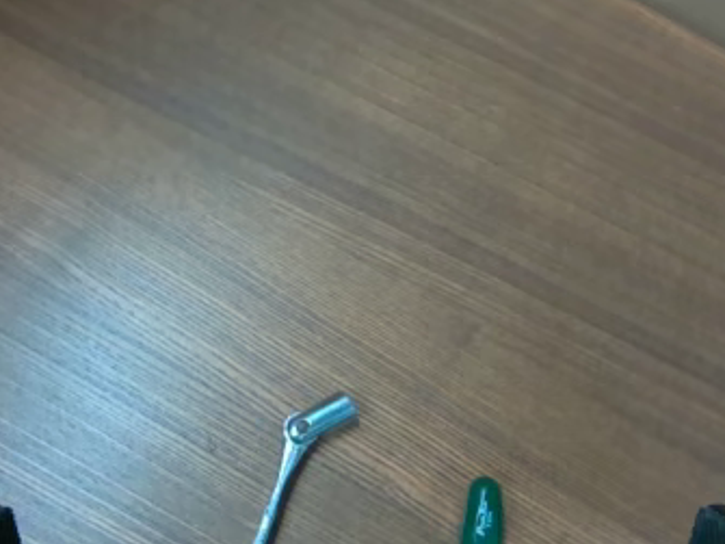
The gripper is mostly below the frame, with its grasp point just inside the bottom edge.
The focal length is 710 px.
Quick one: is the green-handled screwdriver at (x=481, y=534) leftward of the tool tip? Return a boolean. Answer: False
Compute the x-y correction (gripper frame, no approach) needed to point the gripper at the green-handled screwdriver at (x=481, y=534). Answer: It's 5.7 cm to the right and 17.3 cm down.
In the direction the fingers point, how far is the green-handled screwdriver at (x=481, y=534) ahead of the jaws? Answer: The green-handled screwdriver at (x=481, y=534) is 17.3 cm ahead.
